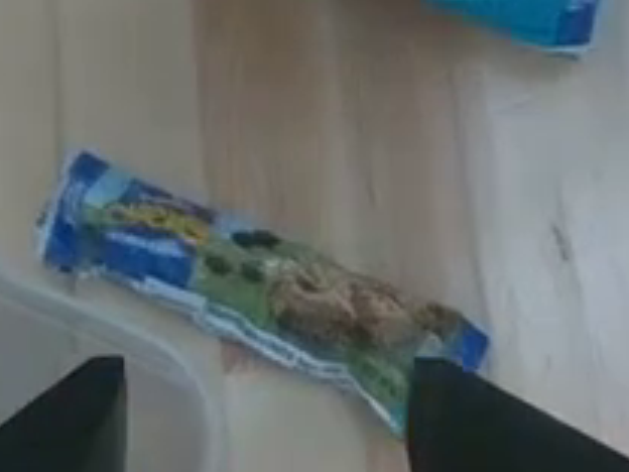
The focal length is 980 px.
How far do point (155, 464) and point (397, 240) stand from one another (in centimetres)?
9.8

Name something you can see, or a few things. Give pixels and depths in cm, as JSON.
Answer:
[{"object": "blue-and-green bar", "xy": [246, 295], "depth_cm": 28.1}]

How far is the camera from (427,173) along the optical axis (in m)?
0.30

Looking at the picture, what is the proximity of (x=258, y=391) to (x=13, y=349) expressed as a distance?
0.254 feet

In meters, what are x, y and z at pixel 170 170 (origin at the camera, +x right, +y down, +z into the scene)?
(-0.046, -0.020, 0.306)

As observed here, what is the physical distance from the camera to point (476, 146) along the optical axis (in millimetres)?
304

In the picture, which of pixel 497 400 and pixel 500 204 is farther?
pixel 500 204

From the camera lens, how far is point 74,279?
0.30m

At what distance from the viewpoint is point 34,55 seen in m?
0.31

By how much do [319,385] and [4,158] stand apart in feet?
0.40

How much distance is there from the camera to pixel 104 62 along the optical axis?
0.31 metres

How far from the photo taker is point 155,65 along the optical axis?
1.024ft

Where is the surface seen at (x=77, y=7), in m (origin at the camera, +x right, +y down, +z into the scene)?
(-0.079, -0.075, 0.316)

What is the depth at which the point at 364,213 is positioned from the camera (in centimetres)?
30.2

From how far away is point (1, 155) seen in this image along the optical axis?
1.013 ft

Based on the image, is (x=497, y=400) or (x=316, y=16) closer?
(x=497, y=400)

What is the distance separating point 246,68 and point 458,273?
9.1 cm
